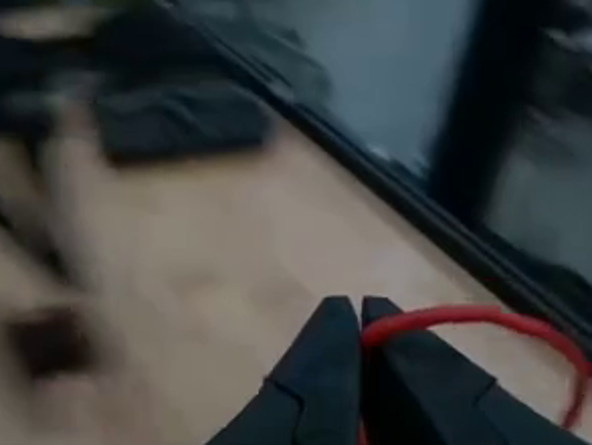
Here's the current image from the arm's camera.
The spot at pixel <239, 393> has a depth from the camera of 16.3 inches.
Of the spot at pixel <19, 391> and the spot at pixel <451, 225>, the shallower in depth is the spot at pixel <19, 391>.
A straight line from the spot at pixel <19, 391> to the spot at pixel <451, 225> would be 13.8 inches long.
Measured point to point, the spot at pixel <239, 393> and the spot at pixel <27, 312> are 6.2 inches apart.
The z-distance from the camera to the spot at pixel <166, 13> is 32.9 inches.
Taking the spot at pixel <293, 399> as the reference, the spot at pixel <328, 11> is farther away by 120.6 inches.
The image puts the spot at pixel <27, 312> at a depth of 17.6 inches.
